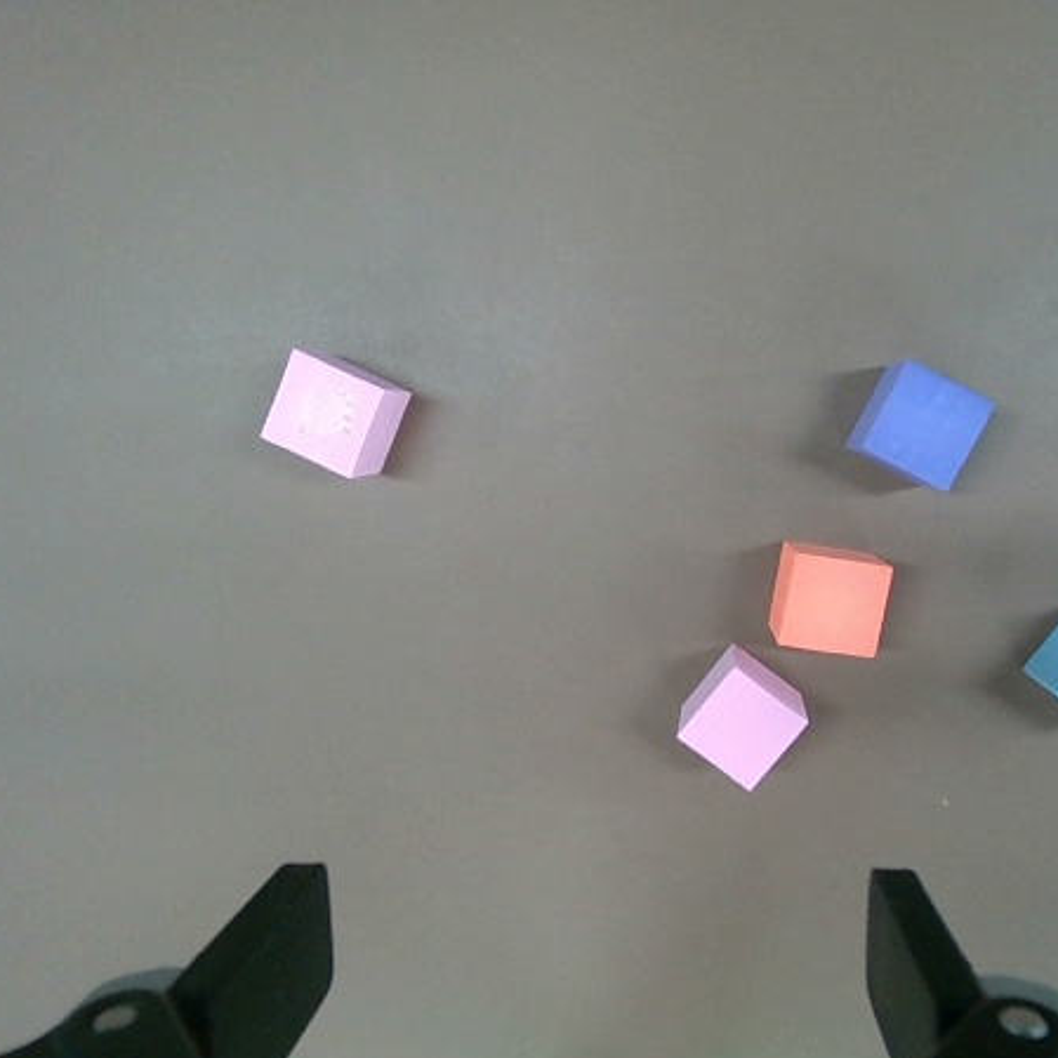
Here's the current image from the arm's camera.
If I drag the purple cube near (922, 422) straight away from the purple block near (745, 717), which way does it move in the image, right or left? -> right
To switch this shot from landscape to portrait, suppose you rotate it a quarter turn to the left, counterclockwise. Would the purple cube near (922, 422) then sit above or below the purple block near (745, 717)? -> above
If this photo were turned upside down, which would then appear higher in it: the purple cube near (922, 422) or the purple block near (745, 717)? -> the purple block
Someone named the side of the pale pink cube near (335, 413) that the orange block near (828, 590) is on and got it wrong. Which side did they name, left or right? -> left
